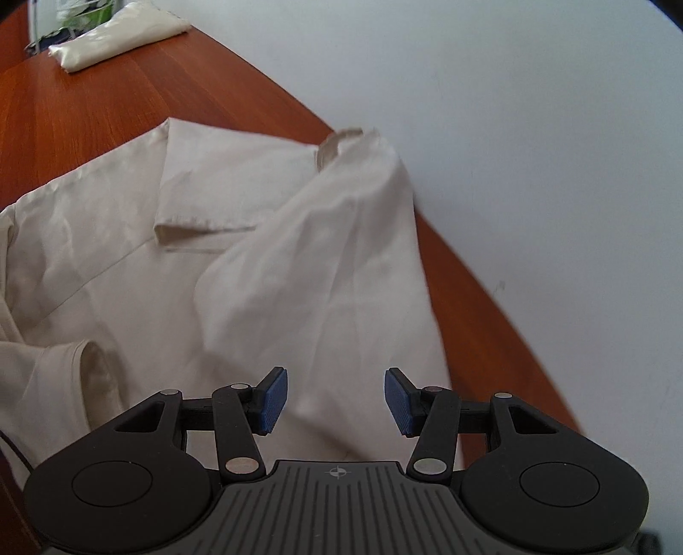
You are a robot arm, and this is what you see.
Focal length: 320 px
### What is the Euclidean distance between the point at [103, 247] and the point at [194, 273]?
A: 12.7 centimeters
B: 9.1 centimeters
B: 9.1 centimeters

### What is the Euclidean distance between the point at [518, 426] and the point at [149, 272]?
A: 2.9 centimeters
B: 5.9 centimeters
C: 25.4 centimeters
D: 12.3 centimeters
C: 25.4 centimeters

### What is the Euclidean distance between the point at [497, 441] and the point at [478, 489]?
A: 8.3 centimeters
B: 2.1 centimeters
C: 4.2 centimeters
B: 2.1 centimeters

### Figure out whether the point at [103, 247] or the point at [518, 426] is nearer the camera.
A: the point at [103, 247]
B: the point at [518, 426]
B: the point at [518, 426]

### checking depth order, the point at [497, 441] or the point at [149, 272] nearer the camera?
A: the point at [497, 441]
B: the point at [149, 272]
A: the point at [497, 441]

### Along the camera's viewing axis, how much farther is the point at [123, 360] than the point at [478, 489]?
A: 13.6 centimeters
B: 28.1 centimeters
A: 13.6 centimeters

### Let me know the depth of the point at [194, 273].
A: 22.9 centimeters
B: 12.9 centimeters
A: 22.9 centimeters

